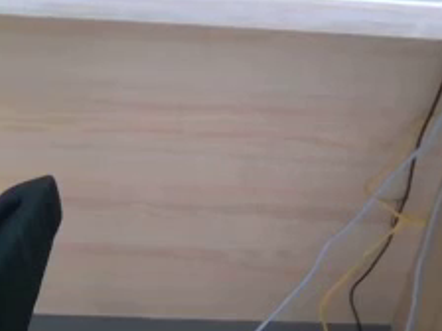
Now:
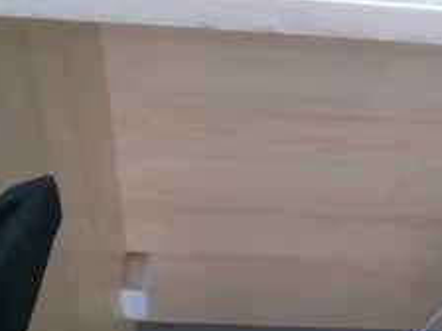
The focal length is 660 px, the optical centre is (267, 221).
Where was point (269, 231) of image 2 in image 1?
[130, 221]
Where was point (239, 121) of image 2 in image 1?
[74, 109]
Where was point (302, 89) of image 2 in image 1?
[129, 77]
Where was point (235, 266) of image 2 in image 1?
[105, 257]
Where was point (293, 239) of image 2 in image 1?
[155, 229]
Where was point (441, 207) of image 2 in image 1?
[296, 197]
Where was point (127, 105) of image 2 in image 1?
out of view
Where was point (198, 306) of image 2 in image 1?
[77, 297]
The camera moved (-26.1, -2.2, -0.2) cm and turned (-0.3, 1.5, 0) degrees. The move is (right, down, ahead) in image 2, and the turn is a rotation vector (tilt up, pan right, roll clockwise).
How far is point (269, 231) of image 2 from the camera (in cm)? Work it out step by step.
Same point in image 1: (130, 221)
Lens distortion: small
With the camera's turn undone = (130, 221) rotated by (0.3, -1.5, 0) degrees = (112, 218)
Disparity in x = 112 − 269 = -157 px
Pixels from centre = 112 − 267 = -155 px
Depth = (focal length × move right − pixels from centre × move ahead) ÷ disparity = (660 × (-26.1) − (-155) × (-0.2)) ÷ (-157) = (-17226 − 31) ÷ (-157) = -17257 ÷ (-157) = 109.9 cm
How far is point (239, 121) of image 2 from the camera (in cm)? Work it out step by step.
Same point in image 1: (74, 109)
Lens distortion: small
With the camera's turn undone = (74, 109) rotated by (0.3, -1.5, 0) degrees = (55, 105)
Disparity in x = 55 − 239 = -184 px
Pixels from centre = 55 − 267 = -212 px
Depth = (focal length × move right − pixels from centre × move ahead) ÷ disparity = (660 × (-26.1) − (-212) × (-0.2)) ÷ (-184) = (-17226 − 42.4) ÷ (-184) = -17268.4 ÷ (-184) = 93.9 cm
